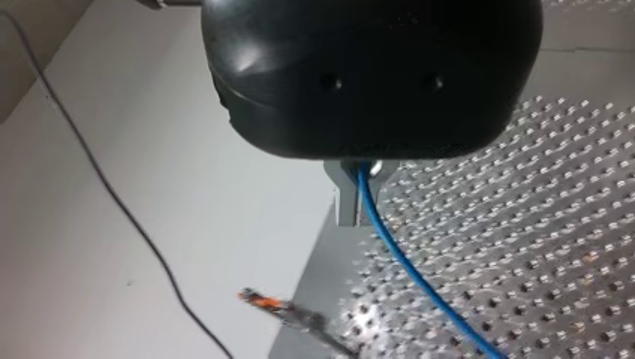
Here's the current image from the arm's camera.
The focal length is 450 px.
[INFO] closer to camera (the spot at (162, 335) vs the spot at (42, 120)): the spot at (162, 335)
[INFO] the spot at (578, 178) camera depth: 0.40 meters
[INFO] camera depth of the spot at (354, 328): 0.40 meters
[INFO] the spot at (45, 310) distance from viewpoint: 1.46 meters
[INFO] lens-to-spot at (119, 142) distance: 1.74 meters
